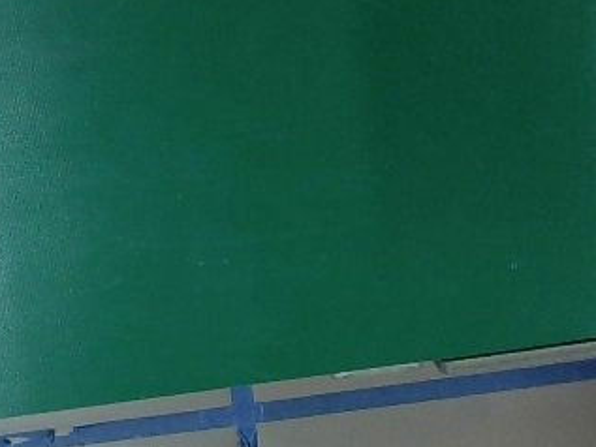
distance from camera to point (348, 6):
11.7 inches
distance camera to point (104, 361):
12.2 inches
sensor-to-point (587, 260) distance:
12.7 inches
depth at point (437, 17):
11.8 inches
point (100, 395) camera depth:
12.3 inches
